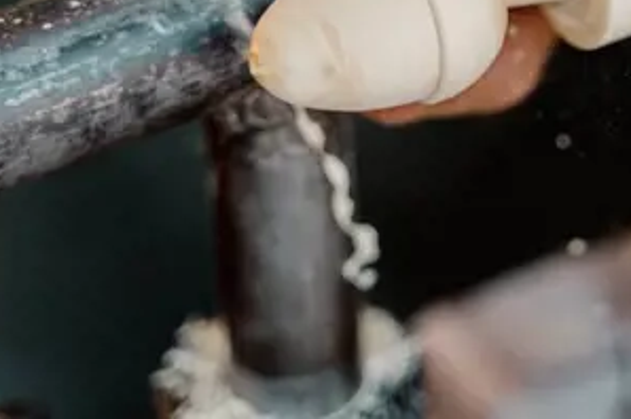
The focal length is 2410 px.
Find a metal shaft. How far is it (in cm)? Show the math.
Pixel: (282, 259)
Edges: (257, 89), (303, 415)
Size in pixels = √((303 - 257)² + (415 - 89)²) = 329 px
Actual size ≈ 8.6 cm
Depth = focal length · actual size / size in pixels = 2410 · 8.6 / 329 = 63.0 cm
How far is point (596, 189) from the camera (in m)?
0.738
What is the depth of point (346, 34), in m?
0.517
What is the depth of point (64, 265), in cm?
82.8
